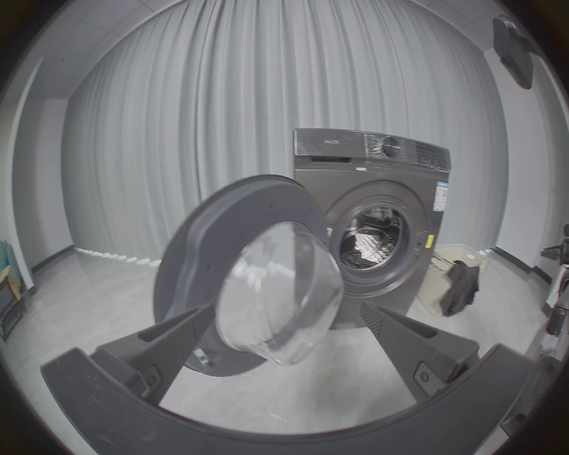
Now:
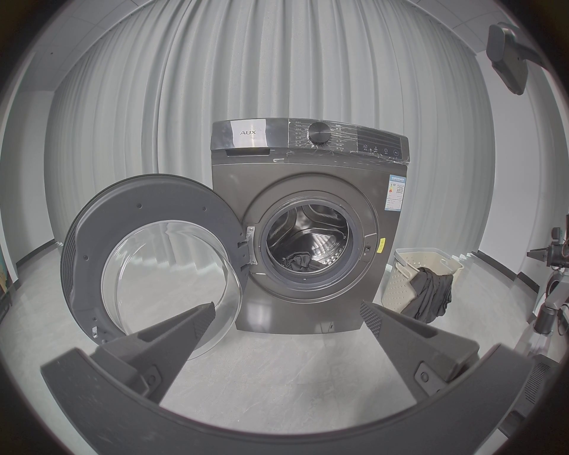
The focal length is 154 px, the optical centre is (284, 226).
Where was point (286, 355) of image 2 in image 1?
[344, 349]
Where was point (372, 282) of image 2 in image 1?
[420, 274]
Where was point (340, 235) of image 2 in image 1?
[382, 234]
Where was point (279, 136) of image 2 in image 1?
[358, 147]
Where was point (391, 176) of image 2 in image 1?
[439, 182]
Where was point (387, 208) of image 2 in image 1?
[434, 209]
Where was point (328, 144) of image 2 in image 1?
[396, 156]
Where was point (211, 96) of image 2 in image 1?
[253, 101]
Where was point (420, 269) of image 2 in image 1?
[455, 262]
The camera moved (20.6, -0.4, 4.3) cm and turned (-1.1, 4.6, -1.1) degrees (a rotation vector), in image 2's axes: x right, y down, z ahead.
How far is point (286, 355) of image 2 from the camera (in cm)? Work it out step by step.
Same point in image 1: (344, 349)
Lens distortion: too large to triangulate
Depth: about 53.9 cm
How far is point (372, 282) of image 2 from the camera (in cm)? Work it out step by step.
Same point in image 1: (420, 274)
Lens distortion: too large to triangulate
Depth: about 52.3 cm
